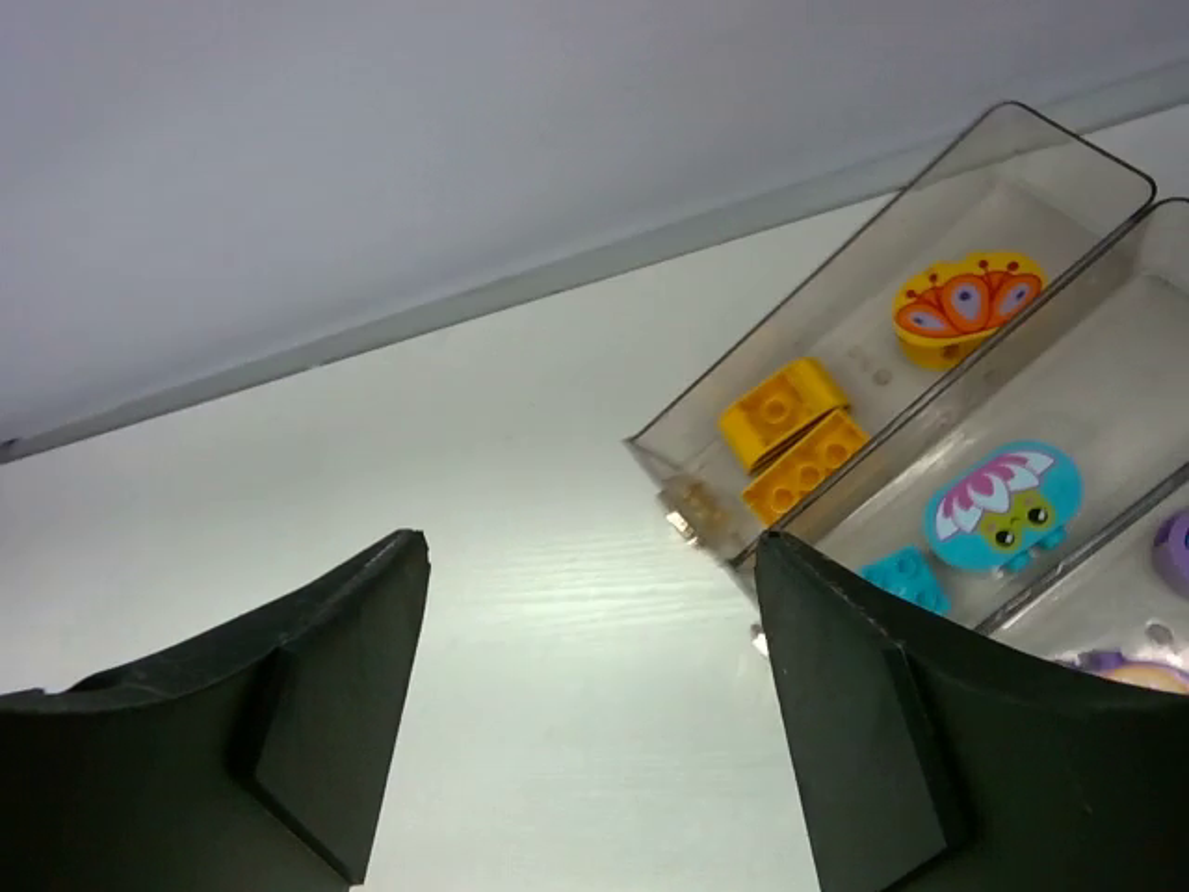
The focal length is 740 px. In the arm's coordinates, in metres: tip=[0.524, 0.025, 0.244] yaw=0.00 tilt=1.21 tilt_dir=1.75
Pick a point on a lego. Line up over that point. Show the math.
Lego: pixel (770, 417)
Where the gripper would land: (816, 623)
Error right in the image ≈ -0.009 m
Error up in the image ≈ 0.099 m
Image right, in the arm's axes = (cos(yaw), sin(yaw)) = (cos(0.00), sin(0.00)) = (1.000, 0.000)
Image up, in the arm's axes = (-sin(yaw), cos(yaw)) = (0.000, 1.000)
Move = error right × image right + error up × image up = -0.009 × (1.000, 0.000) + 0.099 × (0.000, 1.000) = (-0.009, 0.099) m
Target = tip + move = (0.524, 0.025) + (-0.009, 0.099) = (0.515, 0.124) m
Distance to move = √((-0.009)² + 0.099²) = 0.099 m
Lined up to begin with (within 0.02 m)? 0.099 ≥ 0.02, so no
